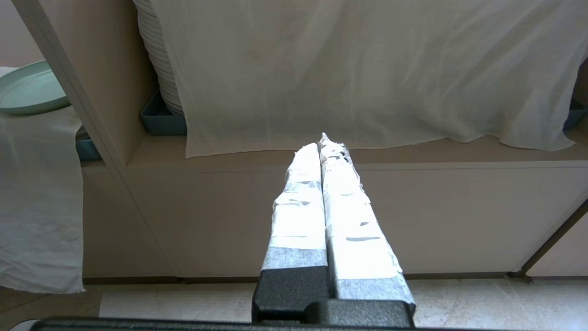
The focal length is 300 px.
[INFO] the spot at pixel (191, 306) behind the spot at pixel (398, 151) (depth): 210 millimeters.
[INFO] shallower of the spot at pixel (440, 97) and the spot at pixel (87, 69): The spot at pixel (87, 69).
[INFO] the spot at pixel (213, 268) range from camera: 668 millimeters.
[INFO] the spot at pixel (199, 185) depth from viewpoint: 496 millimeters.
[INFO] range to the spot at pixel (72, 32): 366 millimeters.
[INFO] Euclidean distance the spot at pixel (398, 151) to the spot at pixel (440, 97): 109 millimeters.
